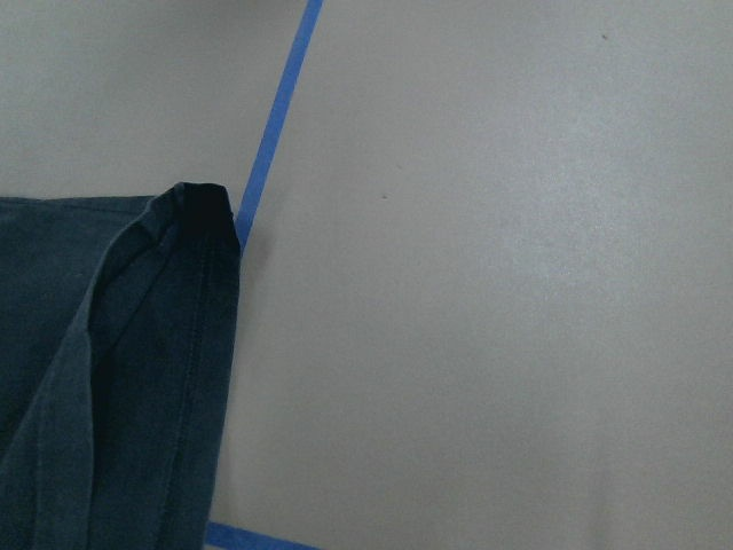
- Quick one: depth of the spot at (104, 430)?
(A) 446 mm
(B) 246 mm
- B
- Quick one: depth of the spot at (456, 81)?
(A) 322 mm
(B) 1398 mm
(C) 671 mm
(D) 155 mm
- A
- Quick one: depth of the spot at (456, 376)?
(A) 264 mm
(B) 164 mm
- A
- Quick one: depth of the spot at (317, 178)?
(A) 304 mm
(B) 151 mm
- A
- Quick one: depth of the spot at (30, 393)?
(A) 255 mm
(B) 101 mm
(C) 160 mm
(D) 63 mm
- A
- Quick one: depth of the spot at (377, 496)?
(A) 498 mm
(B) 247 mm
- B
